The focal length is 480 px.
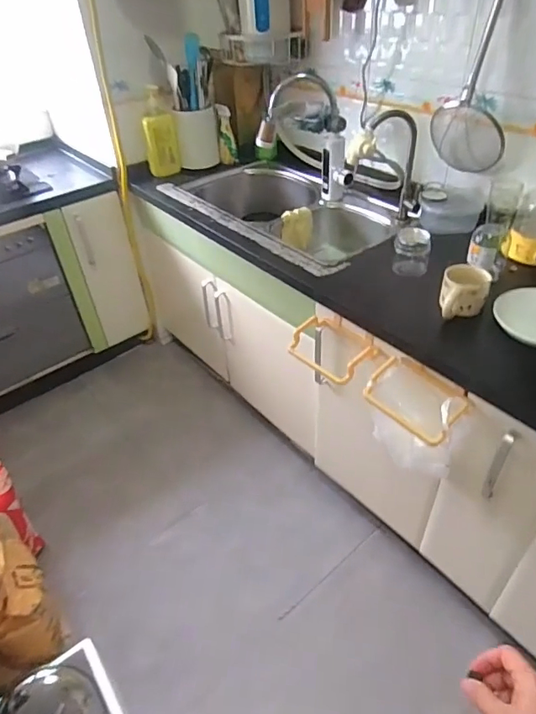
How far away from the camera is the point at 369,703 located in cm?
116.0

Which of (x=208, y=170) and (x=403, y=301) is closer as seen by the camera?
(x=403, y=301)

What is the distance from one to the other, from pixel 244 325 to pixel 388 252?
558 millimetres

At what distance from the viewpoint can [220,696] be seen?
1.173 m

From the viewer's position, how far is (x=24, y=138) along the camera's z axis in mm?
2025

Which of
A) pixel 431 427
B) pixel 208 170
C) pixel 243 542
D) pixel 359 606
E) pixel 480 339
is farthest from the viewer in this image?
pixel 208 170

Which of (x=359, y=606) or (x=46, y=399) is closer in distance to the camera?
(x=359, y=606)

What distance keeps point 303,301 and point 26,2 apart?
1.572 m

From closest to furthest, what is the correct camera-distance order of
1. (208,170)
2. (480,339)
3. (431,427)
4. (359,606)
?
(431,427)
(480,339)
(359,606)
(208,170)

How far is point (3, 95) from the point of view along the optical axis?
75.06 inches

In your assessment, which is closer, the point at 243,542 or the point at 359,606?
the point at 359,606

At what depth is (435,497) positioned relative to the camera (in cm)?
118.0

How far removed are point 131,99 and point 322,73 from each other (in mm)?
630

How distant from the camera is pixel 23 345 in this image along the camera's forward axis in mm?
1798

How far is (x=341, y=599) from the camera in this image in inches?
52.70

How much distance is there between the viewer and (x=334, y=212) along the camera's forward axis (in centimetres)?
148.7

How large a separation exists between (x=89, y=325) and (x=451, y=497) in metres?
1.465

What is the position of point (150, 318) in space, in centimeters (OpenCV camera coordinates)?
(-51.2, -16.7, 210.0)

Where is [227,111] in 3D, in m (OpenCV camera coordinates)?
(-0.145, -0.874, 1.708)

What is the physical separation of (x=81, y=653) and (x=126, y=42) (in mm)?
1698

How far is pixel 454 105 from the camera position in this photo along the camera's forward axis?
4.078 feet

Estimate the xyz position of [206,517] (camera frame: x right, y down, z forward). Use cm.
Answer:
(-20.0, 51.8, 155.7)

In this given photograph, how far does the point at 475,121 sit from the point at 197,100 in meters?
0.938
